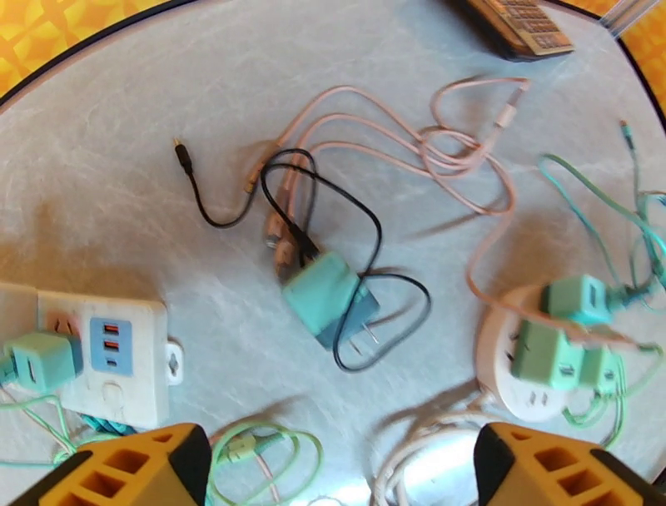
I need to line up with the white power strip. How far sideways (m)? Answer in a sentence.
It's 0.140 m to the left.
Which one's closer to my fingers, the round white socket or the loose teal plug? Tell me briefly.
Nearer: the loose teal plug
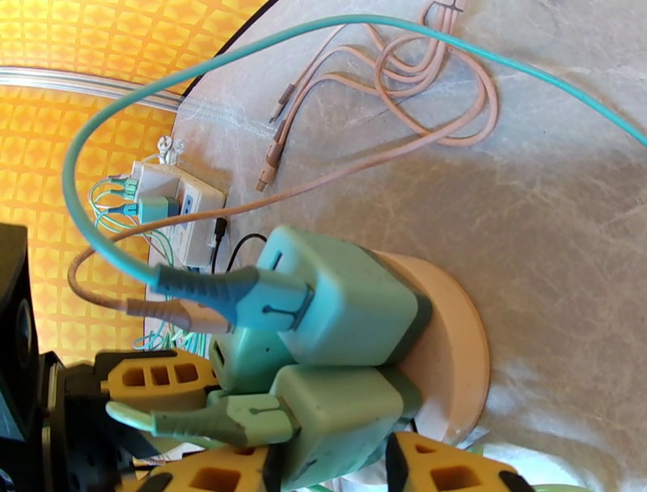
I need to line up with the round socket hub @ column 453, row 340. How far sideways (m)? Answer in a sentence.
It's 0.036 m to the right.
